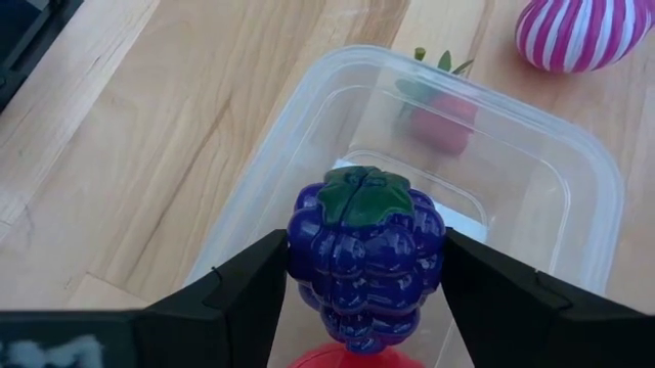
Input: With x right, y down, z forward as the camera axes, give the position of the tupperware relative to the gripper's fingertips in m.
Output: 0.090, -0.016, 0.061
